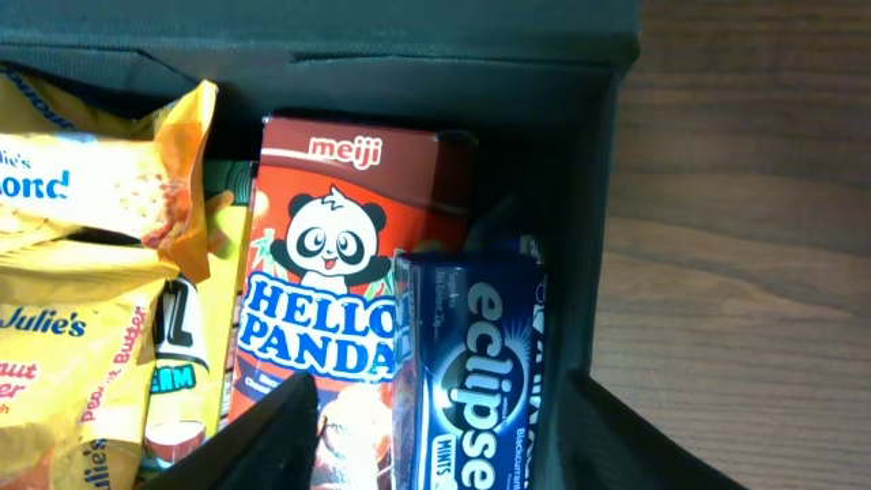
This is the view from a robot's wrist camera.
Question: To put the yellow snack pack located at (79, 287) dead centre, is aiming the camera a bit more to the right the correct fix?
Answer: no

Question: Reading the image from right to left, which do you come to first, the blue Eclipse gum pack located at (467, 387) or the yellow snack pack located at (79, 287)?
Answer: the blue Eclipse gum pack

